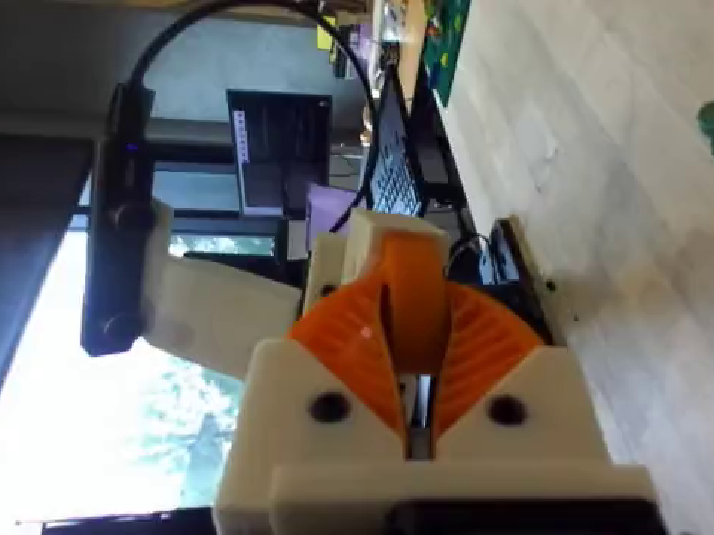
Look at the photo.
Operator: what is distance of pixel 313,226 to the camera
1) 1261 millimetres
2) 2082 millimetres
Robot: 1
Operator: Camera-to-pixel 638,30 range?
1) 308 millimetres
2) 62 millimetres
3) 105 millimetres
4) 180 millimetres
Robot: 1
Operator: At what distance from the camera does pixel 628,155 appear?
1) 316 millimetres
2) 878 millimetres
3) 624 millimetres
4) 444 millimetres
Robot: 1
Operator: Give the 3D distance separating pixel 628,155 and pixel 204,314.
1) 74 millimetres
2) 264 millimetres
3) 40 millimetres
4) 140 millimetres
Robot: 2
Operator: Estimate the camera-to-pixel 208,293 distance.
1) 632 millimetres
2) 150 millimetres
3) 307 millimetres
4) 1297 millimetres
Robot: 3
